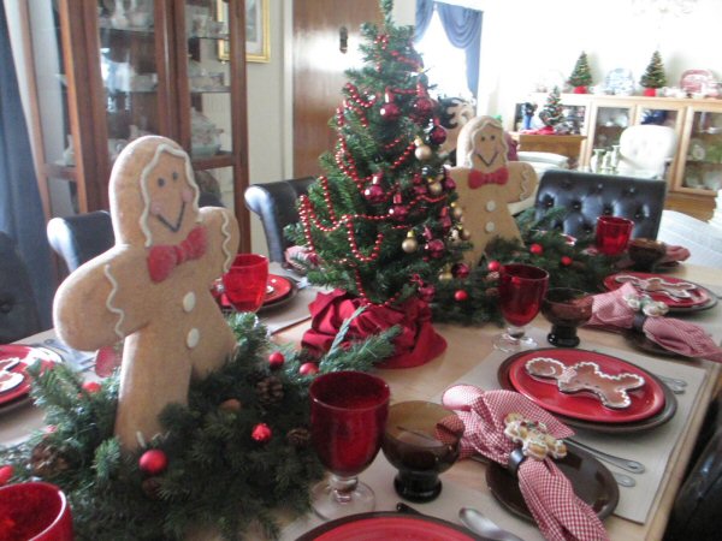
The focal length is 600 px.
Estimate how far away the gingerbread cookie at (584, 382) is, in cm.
92.8
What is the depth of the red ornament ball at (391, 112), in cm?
100.8
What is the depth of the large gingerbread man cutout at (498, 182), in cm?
141.3
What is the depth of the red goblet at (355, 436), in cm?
63.3
